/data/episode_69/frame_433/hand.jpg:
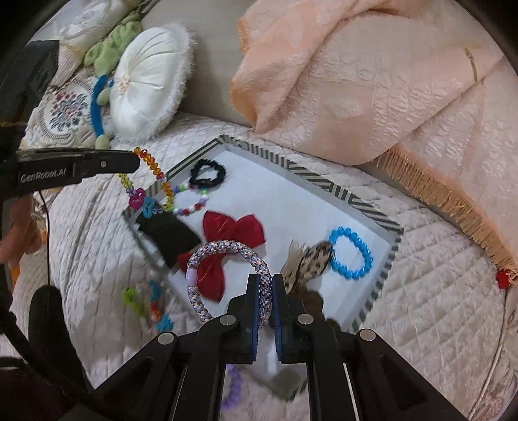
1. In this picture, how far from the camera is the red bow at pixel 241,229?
23.0 cm
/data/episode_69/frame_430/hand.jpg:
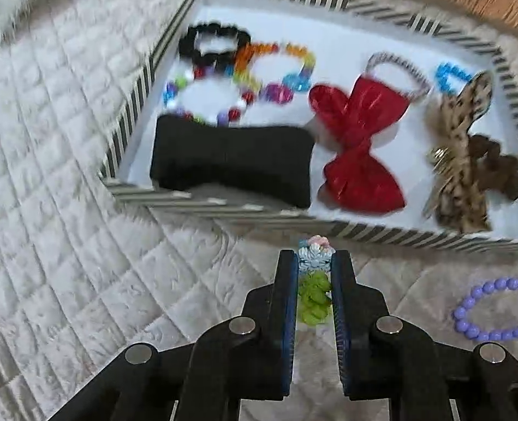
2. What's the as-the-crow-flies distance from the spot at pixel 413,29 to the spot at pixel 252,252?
27.1 cm
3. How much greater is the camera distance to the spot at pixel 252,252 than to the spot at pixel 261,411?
4.0 cm
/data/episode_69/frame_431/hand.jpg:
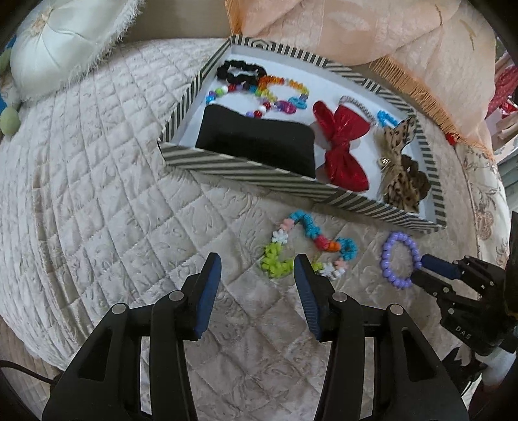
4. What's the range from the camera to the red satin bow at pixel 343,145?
18.2 cm
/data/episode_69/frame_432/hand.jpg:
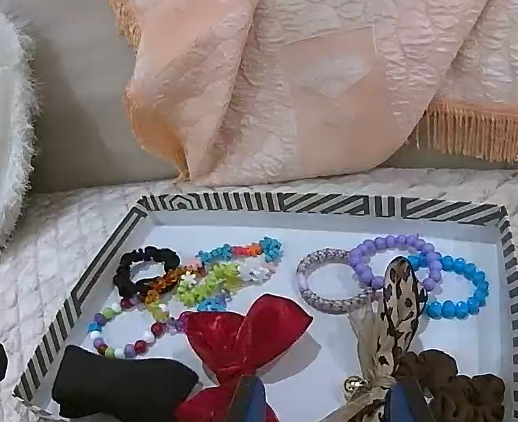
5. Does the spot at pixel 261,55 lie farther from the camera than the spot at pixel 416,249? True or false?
true
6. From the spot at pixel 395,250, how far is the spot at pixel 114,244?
24.6 cm
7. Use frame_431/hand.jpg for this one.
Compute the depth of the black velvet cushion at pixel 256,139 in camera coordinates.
15.3 cm
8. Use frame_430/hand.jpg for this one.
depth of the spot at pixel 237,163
20.4 cm
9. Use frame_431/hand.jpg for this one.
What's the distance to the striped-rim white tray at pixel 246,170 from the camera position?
15.1 cm
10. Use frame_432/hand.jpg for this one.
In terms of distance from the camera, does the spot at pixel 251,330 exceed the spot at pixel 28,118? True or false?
false
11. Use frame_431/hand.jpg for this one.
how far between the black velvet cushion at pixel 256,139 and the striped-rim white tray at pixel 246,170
2.7 cm
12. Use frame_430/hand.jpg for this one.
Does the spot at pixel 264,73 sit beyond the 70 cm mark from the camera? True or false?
false
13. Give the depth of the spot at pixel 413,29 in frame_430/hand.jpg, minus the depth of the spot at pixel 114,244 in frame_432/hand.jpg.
-9.2 cm
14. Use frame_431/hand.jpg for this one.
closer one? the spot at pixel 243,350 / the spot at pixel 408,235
the spot at pixel 243,350
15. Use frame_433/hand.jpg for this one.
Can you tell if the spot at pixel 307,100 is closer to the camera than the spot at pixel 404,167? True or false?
false
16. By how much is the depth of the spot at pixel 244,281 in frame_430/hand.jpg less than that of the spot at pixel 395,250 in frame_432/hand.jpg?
11.1 cm
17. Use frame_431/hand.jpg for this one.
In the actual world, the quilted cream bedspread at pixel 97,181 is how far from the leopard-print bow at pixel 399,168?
33.6 cm
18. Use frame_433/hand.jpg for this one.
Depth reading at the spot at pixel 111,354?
17.1 cm
